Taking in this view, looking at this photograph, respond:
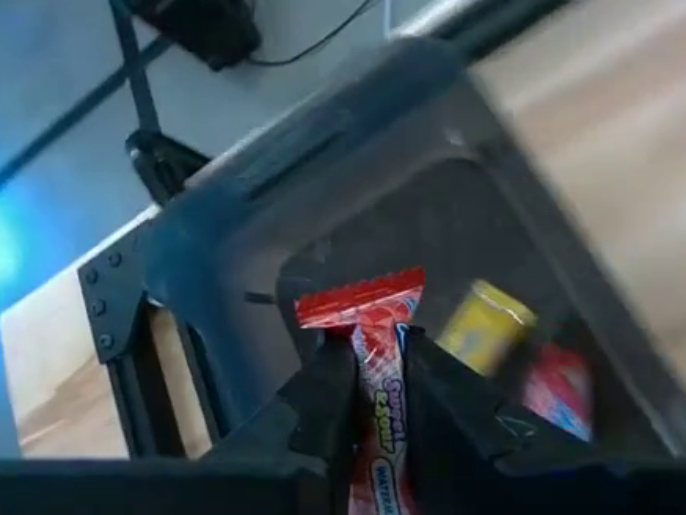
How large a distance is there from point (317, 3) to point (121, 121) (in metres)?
0.700

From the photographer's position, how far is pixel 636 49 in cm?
20.7

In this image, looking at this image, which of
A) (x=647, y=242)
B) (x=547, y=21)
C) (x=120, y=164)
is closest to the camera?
(x=647, y=242)

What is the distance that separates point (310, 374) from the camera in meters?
0.083

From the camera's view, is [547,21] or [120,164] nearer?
[547,21]

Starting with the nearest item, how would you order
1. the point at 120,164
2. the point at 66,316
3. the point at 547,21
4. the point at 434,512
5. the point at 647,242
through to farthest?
1. the point at 434,512
2. the point at 647,242
3. the point at 547,21
4. the point at 66,316
5. the point at 120,164

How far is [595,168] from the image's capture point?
0.208 meters

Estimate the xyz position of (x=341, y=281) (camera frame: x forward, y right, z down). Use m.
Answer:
(0.245, -0.001, 0.012)

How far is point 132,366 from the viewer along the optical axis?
0.269 m

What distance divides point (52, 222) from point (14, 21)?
0.869 metres

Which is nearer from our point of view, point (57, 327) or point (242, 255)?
point (242, 255)

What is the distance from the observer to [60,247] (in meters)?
1.587

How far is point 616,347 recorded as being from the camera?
194 mm

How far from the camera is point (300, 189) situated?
25.4 centimetres

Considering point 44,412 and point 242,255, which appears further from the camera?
point 44,412

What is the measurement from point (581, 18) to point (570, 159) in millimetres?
62

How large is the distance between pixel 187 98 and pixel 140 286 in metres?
1.305

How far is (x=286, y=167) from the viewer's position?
0.197 metres

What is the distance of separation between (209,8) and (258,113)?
0.878 ft

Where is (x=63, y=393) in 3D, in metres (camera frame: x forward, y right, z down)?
(0.316, -0.178, 0.087)

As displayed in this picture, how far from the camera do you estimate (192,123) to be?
4.662 ft

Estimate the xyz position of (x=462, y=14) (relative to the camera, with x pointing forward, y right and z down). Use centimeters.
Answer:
(22.5, 5.2, -10.6)

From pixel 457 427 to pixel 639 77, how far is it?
0.643ft
